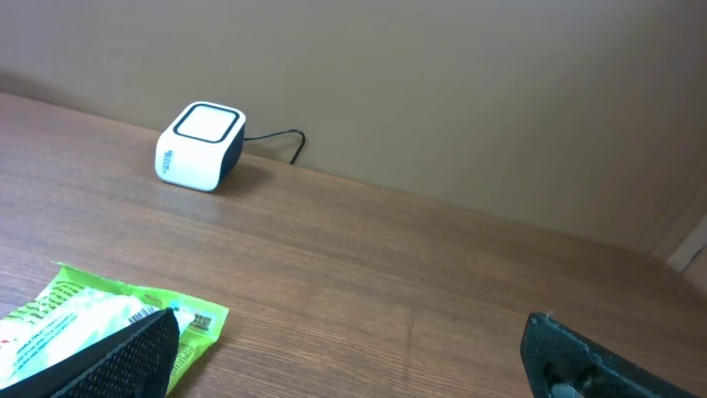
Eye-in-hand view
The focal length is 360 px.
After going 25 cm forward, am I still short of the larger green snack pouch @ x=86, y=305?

Nope.

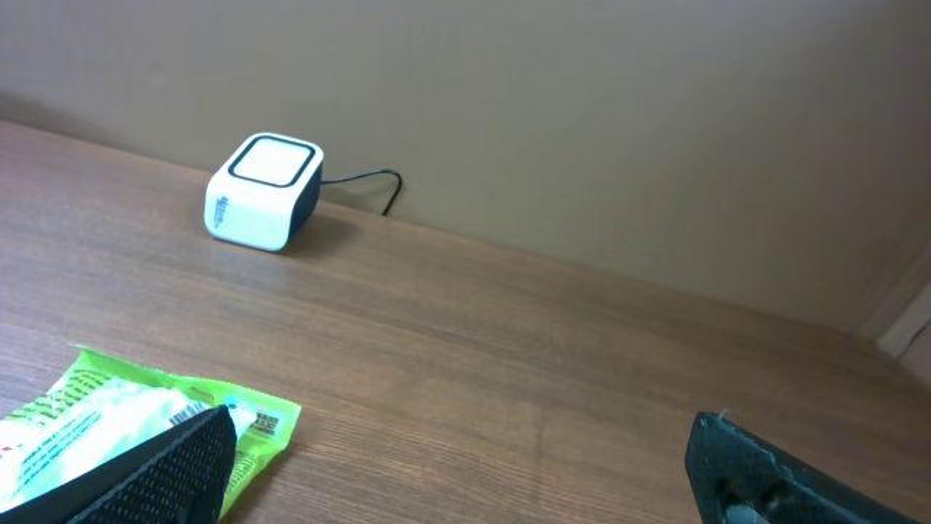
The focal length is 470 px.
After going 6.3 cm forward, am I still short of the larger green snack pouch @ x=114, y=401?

Yep.

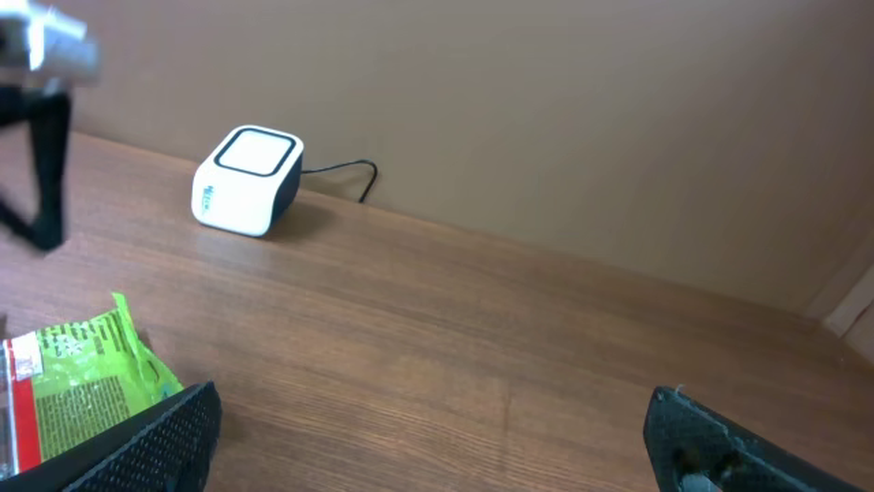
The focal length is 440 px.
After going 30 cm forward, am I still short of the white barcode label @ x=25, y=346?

Nope.

